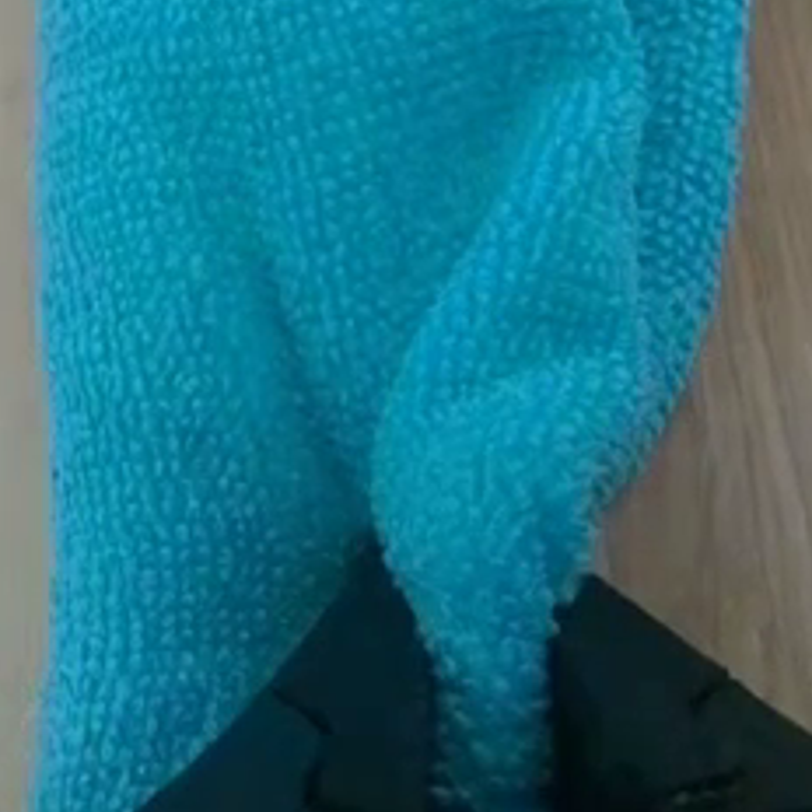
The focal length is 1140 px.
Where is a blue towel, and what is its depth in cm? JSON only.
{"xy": [348, 215], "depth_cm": 10.5}
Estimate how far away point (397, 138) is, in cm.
10.6
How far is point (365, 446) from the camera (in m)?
0.103
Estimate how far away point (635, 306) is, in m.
0.101
